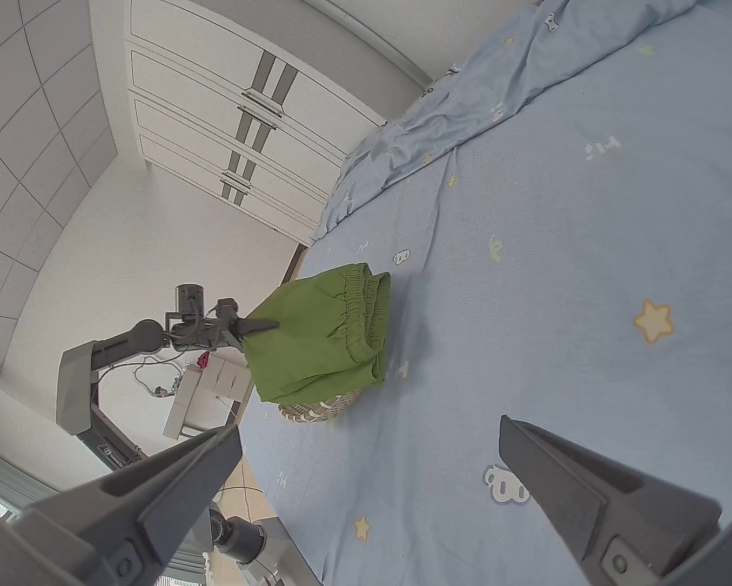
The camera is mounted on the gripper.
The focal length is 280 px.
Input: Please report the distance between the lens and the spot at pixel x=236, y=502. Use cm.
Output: 211.8
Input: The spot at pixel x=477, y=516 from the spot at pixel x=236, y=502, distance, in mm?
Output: 2909
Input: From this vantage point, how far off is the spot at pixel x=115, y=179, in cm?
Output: 258.3
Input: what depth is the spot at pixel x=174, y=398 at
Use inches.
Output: 104.1
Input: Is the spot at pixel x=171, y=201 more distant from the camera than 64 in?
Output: Yes.
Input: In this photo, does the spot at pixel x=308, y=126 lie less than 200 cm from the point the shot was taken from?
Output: Yes.
